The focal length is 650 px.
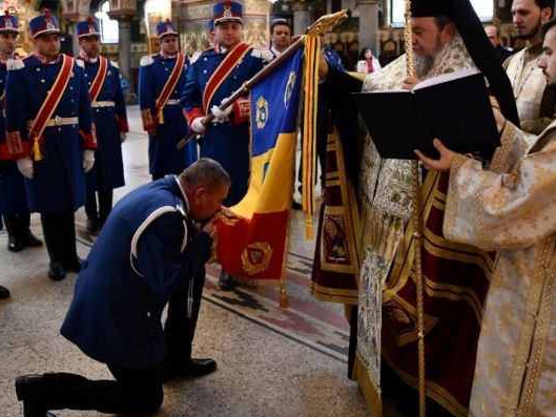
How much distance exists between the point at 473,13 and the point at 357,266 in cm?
116

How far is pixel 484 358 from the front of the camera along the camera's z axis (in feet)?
7.24

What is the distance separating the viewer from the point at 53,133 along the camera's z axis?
4738mm

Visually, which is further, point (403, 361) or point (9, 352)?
point (9, 352)

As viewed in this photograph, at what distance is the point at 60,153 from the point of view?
477 cm

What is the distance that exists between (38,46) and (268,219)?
2.82 meters

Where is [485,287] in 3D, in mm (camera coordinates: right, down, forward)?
(795, 303, 2535)

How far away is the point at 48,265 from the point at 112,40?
75.6 feet

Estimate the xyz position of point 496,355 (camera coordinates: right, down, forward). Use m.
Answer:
(0.71, 0.48, 2.15)

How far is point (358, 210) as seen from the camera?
2924mm

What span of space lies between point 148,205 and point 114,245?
231 millimetres

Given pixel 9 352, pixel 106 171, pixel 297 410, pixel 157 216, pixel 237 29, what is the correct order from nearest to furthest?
pixel 157 216 < pixel 297 410 < pixel 9 352 < pixel 237 29 < pixel 106 171

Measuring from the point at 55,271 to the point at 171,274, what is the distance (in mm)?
2601

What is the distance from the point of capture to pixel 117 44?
26094 mm

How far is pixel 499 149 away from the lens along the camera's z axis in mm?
2194

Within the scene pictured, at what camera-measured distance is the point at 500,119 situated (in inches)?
84.9

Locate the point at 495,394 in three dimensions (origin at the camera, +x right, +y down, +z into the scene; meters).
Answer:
(0.71, 0.61, 2.16)

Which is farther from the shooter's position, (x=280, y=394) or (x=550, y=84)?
(x=280, y=394)

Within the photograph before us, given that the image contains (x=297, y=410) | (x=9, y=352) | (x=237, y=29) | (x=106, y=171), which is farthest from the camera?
(x=106, y=171)

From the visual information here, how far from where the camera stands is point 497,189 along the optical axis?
1.98 meters

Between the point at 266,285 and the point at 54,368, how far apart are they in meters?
1.70

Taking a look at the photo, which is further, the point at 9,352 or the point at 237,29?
the point at 237,29

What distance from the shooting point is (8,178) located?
17.7 feet
